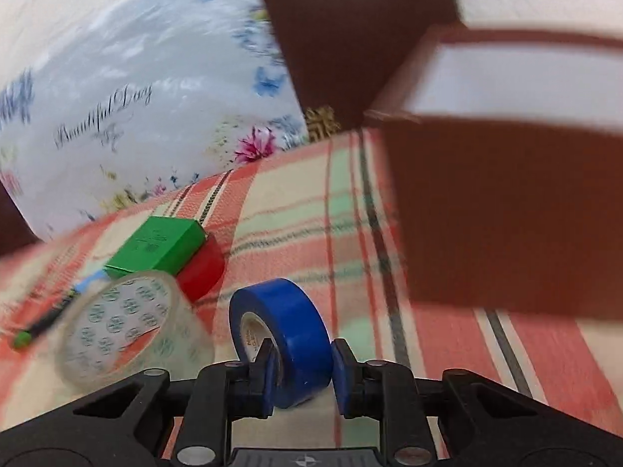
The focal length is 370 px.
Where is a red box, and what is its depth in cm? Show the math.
Pixel: (204, 271)
Endpoints: (190, 259), (218, 281)
Size in pixels = √((218 - 190)² + (281 - 259)²) = 36 px
Physical size ≈ 2.6 cm
Distance = focal length · physical size / size in pixels = 370 · 2.6 / 36 = 26.7 cm
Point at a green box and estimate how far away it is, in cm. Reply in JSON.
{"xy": [156, 247], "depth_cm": 24.3}
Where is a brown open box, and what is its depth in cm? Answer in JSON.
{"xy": [542, 186], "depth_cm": 10.3}
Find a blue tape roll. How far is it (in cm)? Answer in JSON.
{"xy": [285, 331], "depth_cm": 11.8}
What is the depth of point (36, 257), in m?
0.43
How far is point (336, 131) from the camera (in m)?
0.41
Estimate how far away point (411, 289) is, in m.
0.18
